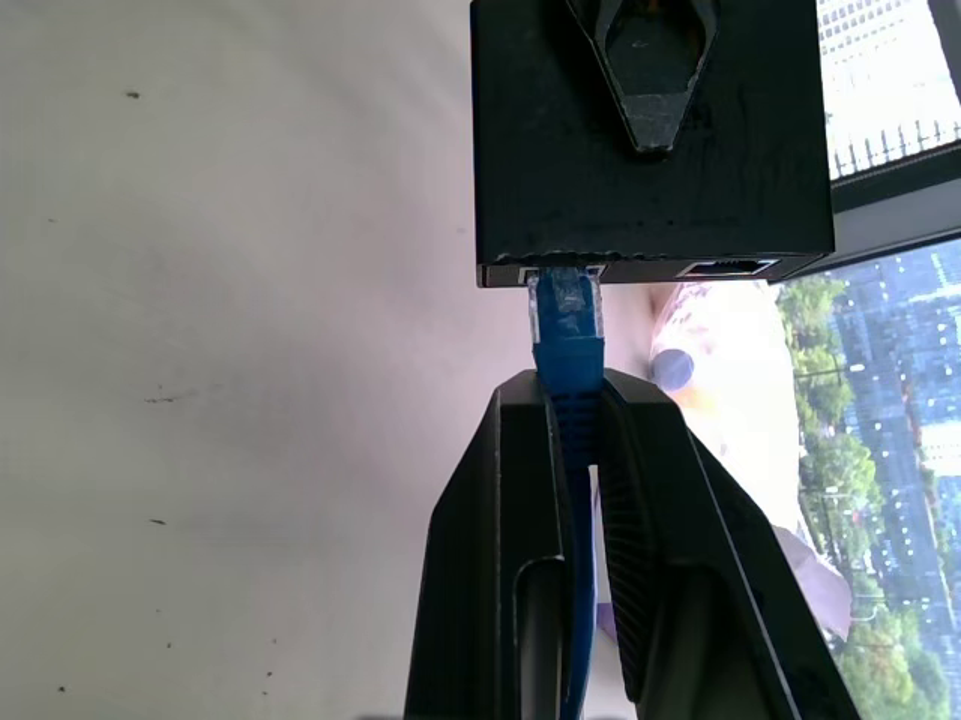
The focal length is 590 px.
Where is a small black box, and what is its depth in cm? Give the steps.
Location: (732, 203)
Edges: (475, 143), (824, 136)
Size in pixels = sqrt((824 - 475)**2 + (143 - 136)**2) = 349 px
Physical size ~ 5.1 cm
Distance from the camera = focal length * physical size / size in pixels = 590 * 5.1 / 349 = 8.6 cm
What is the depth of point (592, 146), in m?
0.08
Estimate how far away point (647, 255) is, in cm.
8.2
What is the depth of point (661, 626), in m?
0.06
